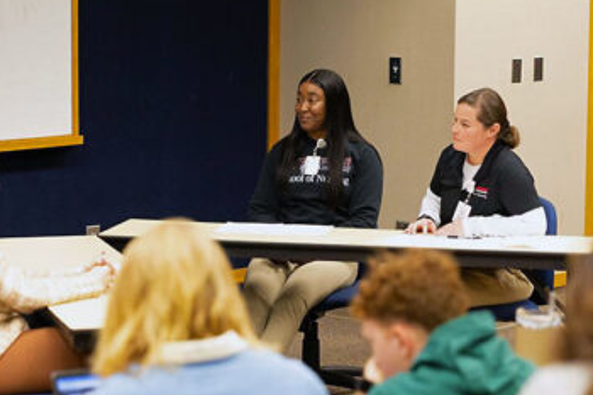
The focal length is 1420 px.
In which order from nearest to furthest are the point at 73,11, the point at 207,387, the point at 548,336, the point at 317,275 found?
the point at 207,387, the point at 548,336, the point at 317,275, the point at 73,11

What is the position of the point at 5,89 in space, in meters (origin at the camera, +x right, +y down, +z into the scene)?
(-1.27, -0.47, 6.16)

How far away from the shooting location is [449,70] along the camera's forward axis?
6.41m

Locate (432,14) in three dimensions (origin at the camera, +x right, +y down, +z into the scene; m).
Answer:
(0.62, -0.84, 6.48)

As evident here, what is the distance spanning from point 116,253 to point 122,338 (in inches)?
92.0

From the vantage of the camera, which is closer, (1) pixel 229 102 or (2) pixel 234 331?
(2) pixel 234 331

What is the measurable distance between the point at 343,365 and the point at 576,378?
4546 mm

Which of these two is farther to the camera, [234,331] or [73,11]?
[73,11]

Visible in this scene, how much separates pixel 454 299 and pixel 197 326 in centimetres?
50

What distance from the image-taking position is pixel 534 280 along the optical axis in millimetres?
5170

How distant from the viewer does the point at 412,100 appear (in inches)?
260

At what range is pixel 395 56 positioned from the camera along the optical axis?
6.69 metres

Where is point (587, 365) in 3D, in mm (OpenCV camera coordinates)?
(301, 174, 1486)

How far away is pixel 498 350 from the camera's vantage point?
251 cm

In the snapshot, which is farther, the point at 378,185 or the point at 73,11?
the point at 73,11

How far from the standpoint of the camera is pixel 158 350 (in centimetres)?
228

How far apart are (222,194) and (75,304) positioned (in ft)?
10.4

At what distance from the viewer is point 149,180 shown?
6889mm

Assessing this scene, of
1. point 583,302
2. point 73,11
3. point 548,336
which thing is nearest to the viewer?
point 583,302

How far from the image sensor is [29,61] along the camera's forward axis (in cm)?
624

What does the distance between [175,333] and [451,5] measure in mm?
4309

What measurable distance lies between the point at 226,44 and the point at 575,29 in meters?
1.71

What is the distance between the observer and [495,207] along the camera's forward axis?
16.5 ft
